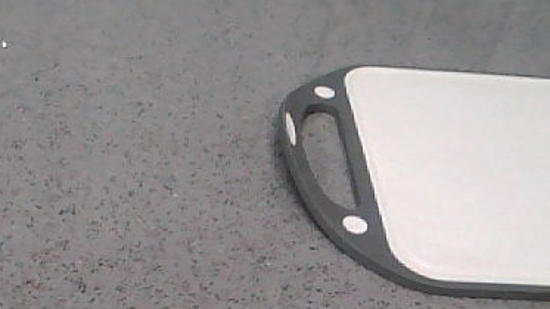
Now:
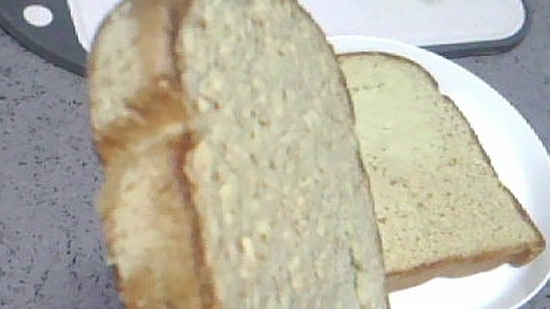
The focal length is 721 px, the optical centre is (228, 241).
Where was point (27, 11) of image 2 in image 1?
[346, 220]
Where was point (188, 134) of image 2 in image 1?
out of view
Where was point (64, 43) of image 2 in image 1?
[376, 250]
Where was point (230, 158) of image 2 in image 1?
out of view
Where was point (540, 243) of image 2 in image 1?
out of view
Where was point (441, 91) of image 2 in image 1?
out of view
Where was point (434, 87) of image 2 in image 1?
out of view
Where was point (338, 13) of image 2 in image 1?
out of view
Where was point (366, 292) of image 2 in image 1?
out of view
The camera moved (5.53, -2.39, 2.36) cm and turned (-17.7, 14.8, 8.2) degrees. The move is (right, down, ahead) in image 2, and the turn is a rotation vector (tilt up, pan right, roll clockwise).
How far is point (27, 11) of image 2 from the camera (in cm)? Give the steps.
Same point in image 1: (346, 220)
Lens distortion: small
Corrected for the turn = (346, 220) rotated by (17.7, -14.8, -8.2) degrees = (138, -16)
Disparity in x = 138 - 27 = 111 px
Pixels from centre = 138 - 228 = -90 px
Depth = (focal length * move right - pixels from centre * move ahead) / disparity = (721 * 5.53 - (-90) * 2.36) / 111 = (3987.13 - (-212.4)) / 111 = 4199.53 / 111 = 37.8 cm
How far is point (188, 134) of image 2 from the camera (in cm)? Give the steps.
Same point in image 1: out of view, so can't triangulate
Depth ~ 11.5 cm
